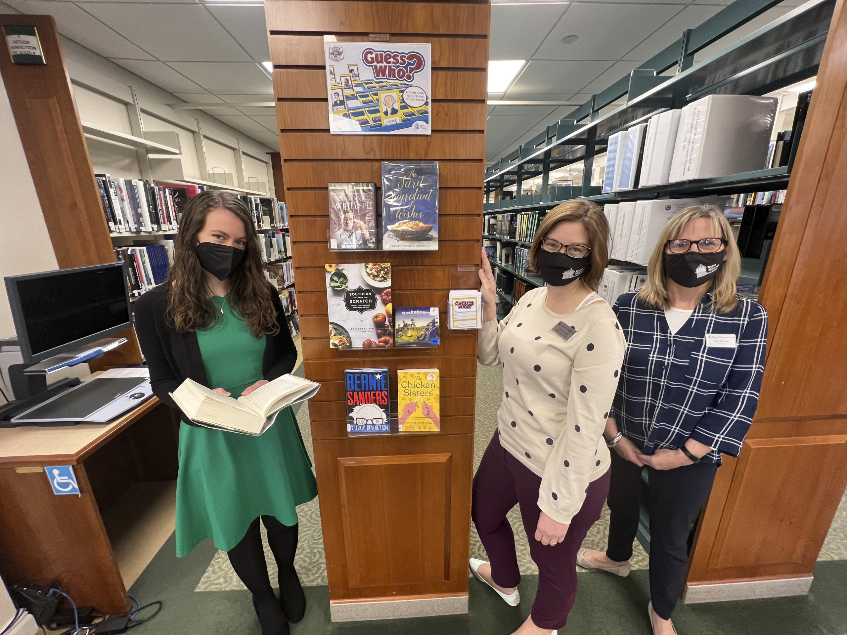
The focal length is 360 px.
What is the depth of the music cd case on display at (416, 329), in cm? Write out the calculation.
Edges: (395, 326), (439, 326)
Actual size: about 14.3 cm
Apparent size = 439 - 395 = 44 px
Depth = focal length * actual size / apparent size = 360 * 14.3 / 44 = 117.0 cm
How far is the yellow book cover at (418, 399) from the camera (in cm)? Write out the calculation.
Edges: (418, 369), (419, 431)
Actual size: about 21.1 cm
Apparent size = sqrt((419 - 418)^2 + (431 - 369)^2) = 62 px
Depth = focal length * actual size / apparent size = 360 * 21.1 / 62 = 122.5 cm
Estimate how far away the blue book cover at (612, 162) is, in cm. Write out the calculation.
Edges: (615, 134), (608, 192)
Actual size: about 38.3 cm
Apparent size = sqrt((615 - 608)^2 + (192 - 134)^2) = 58 px
Depth = focal length * actual size / apparent size = 360 * 38.3 / 58 = 237.7 cm
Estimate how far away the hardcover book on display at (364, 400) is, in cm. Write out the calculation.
Edges: (367, 368), (367, 433)
Actual size: about 21.9 cm
Apparent size = 433 - 368 = 65 px
Depth = focal length * actual size / apparent size = 360 * 21.9 / 65 = 121.3 cm
